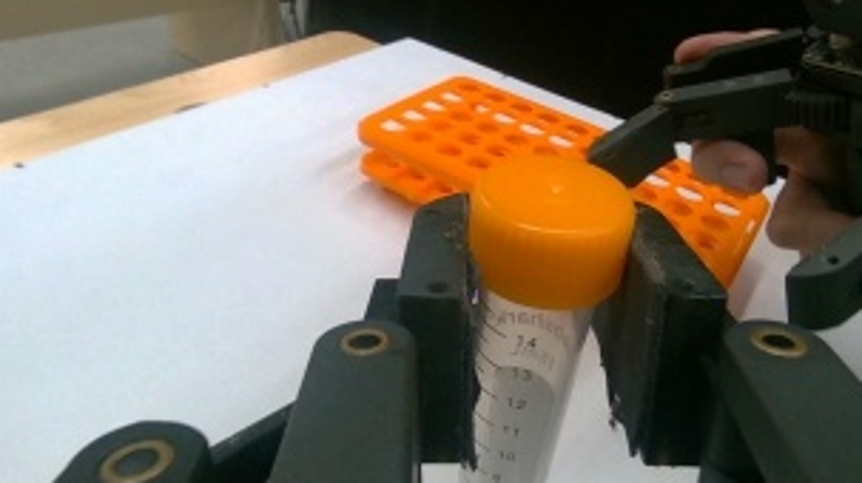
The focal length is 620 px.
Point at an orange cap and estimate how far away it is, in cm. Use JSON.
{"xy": [550, 205], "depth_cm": 9.1}
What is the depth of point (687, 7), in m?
1.043
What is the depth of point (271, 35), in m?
1.817
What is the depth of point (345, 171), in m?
0.439
